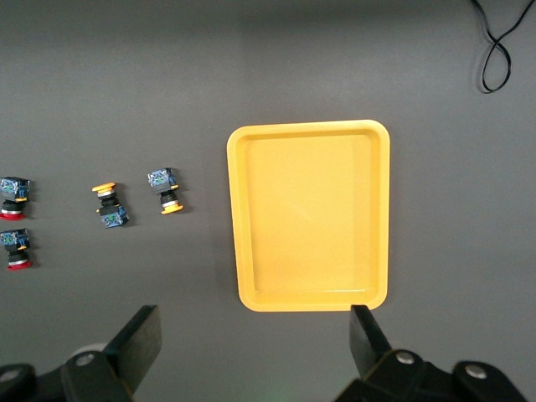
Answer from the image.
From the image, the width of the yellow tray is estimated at 10 inches.
